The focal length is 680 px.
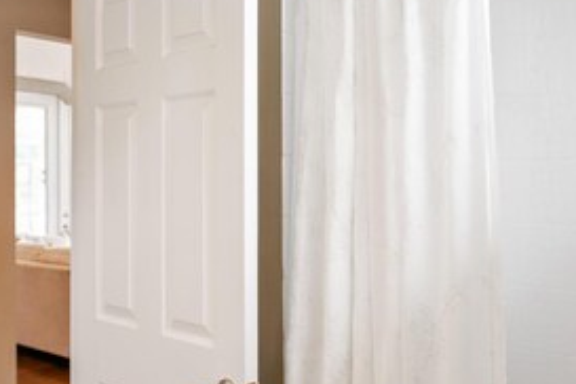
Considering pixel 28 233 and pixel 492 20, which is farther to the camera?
pixel 28 233

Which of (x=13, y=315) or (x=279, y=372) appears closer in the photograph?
(x=279, y=372)

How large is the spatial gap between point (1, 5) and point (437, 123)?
245 centimetres

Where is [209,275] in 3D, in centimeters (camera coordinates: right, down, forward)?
(-16, 18, 160)

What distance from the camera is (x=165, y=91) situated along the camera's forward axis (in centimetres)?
173

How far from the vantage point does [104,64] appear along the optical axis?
6.42 ft

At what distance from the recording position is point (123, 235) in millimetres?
1886

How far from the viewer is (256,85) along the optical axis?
1508 millimetres

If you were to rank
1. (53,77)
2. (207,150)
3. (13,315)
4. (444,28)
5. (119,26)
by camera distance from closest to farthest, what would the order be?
(444,28), (207,150), (119,26), (13,315), (53,77)

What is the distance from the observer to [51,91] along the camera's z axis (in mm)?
8101

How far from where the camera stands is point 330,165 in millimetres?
1497

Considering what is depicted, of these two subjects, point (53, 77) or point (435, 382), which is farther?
point (53, 77)

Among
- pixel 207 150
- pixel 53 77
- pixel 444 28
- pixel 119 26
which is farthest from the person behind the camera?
pixel 53 77

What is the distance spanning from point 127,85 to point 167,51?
0.64 feet

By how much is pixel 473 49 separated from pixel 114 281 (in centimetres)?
115

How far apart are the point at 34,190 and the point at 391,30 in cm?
749

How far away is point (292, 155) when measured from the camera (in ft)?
5.54

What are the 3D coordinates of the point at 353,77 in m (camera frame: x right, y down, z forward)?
(0.15, -0.25, 1.48)

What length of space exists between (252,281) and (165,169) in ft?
1.31

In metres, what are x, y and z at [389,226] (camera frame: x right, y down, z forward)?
(0.21, 0.07, 1.39)

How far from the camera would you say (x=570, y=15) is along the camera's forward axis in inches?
70.5

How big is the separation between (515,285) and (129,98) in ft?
3.94

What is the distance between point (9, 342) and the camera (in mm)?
3203
